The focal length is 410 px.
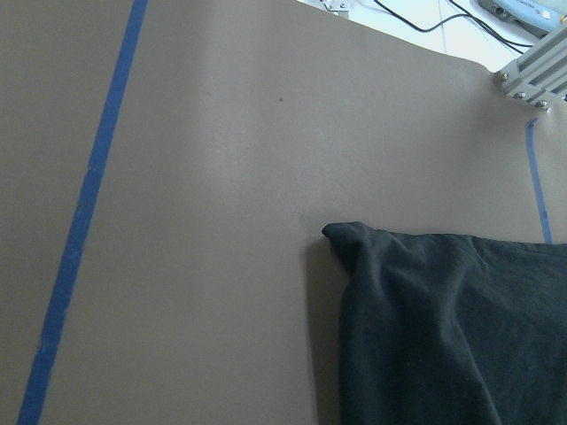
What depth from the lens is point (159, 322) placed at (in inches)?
9.60

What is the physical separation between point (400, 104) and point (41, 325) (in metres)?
0.333

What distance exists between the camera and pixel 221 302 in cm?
26.2

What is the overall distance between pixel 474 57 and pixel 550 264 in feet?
1.275

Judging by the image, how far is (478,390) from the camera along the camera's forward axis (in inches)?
10.60

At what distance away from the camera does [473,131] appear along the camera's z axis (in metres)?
0.409

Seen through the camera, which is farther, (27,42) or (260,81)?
(260,81)

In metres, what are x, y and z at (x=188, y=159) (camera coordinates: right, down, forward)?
(-0.067, -0.038, 0.287)

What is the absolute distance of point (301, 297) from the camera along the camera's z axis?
284 mm

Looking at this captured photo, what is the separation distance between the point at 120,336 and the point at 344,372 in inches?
5.45

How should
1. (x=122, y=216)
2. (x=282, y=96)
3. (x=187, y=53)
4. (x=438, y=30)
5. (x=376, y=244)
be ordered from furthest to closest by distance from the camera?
1. (x=438, y=30)
2. (x=282, y=96)
3. (x=187, y=53)
4. (x=376, y=244)
5. (x=122, y=216)

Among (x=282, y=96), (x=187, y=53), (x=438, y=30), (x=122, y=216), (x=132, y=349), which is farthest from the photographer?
(x=438, y=30)

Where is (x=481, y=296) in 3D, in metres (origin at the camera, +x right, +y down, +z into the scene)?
(0.161, 0.066, 0.335)

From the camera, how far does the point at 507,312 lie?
0.340m

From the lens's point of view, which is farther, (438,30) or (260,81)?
(438,30)

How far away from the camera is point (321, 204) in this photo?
315 millimetres

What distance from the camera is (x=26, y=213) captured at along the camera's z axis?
238 millimetres

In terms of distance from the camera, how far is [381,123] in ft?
1.206

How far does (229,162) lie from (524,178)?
303mm

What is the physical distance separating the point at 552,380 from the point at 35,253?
387 millimetres

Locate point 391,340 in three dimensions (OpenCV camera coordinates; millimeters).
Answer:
(73, 86, 281)

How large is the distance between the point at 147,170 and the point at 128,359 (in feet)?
0.390

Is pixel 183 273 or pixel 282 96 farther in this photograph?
pixel 282 96
